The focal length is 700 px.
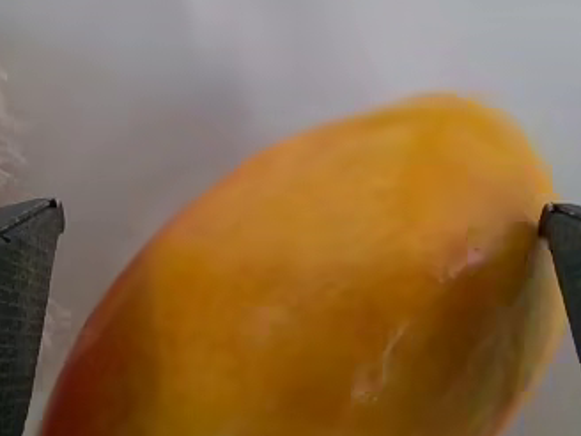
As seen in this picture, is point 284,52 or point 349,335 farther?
point 284,52

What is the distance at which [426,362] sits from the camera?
8.7cm

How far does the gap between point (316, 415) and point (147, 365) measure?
0.067 ft

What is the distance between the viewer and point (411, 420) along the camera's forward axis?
8.6 centimetres

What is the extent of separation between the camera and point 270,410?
78 millimetres

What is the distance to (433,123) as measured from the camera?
11.1 cm

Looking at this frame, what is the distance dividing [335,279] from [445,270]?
0.048 feet

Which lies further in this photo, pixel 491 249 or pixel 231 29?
pixel 231 29

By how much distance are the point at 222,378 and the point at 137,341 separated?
0.013 meters

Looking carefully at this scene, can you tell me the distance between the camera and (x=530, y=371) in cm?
10.3

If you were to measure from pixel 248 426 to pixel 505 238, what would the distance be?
0.144 feet

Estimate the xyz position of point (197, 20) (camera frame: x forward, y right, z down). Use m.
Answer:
(0.198, -0.027, -0.057)

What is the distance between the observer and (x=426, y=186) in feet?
0.323

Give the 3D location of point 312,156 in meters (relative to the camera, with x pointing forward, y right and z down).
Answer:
(0.104, 0.003, -0.009)

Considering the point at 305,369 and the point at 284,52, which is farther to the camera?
the point at 284,52

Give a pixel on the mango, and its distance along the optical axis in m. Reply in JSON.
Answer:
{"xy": [302, 381], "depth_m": 0.080}

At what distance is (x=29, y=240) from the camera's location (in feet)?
0.263

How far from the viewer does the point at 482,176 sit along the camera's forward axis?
0.339 feet
